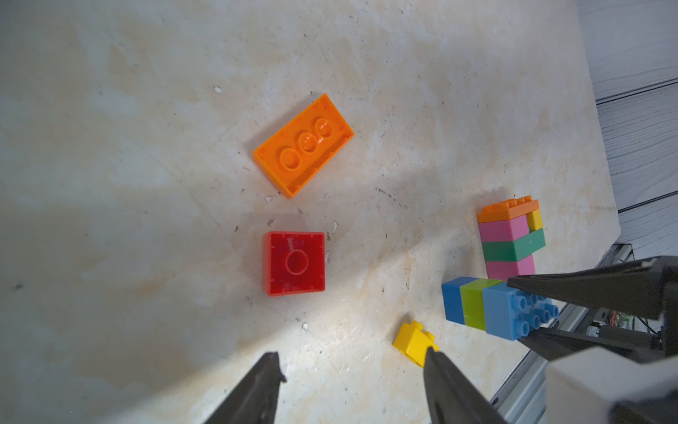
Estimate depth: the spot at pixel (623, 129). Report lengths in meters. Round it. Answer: Looks like 0.46 meters.
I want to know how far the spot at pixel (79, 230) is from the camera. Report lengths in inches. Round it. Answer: 4 inches from the camera.
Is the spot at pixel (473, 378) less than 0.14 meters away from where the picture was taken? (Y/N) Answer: N
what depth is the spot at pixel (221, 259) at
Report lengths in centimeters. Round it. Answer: The depth is 13 centimeters.
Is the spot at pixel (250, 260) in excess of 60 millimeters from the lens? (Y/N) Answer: Y
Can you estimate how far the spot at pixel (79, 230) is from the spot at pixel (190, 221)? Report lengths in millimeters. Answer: The distance is about 41 millimeters.
